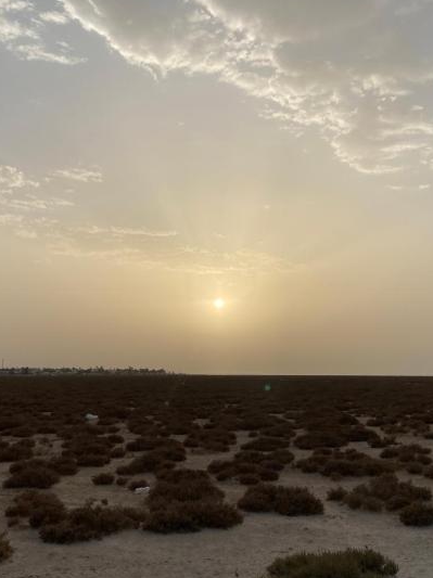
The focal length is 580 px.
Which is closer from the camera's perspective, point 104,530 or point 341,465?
point 104,530

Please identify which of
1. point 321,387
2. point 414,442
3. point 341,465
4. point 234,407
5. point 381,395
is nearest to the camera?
point 341,465

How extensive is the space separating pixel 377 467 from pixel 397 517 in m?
5.25

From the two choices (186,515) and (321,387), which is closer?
(186,515)

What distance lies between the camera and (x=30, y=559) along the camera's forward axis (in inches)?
394

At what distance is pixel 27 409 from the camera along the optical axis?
40548 millimetres

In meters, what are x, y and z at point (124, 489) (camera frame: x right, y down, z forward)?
(-2.62, 5.73, 16.13)

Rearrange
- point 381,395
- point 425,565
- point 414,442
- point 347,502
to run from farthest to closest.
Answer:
point 381,395 > point 414,442 > point 347,502 > point 425,565

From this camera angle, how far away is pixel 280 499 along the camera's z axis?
1372cm

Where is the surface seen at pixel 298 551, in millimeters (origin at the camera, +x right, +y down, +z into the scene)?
(1531, 4897, 10351)

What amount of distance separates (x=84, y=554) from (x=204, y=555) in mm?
2222

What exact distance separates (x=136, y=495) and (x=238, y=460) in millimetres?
5589

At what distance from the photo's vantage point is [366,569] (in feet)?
28.8

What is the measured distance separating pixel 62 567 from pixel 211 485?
20.7ft

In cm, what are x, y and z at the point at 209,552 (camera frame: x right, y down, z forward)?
(-12, 496, 1048)

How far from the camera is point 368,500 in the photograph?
13.6 metres

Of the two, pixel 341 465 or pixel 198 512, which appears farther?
pixel 341 465

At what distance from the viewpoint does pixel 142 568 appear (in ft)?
31.3

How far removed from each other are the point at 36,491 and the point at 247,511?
558cm

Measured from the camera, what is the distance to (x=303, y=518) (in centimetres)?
1282

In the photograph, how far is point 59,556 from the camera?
10232 millimetres

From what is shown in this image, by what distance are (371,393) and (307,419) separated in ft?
97.5

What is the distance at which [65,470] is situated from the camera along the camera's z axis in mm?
18145
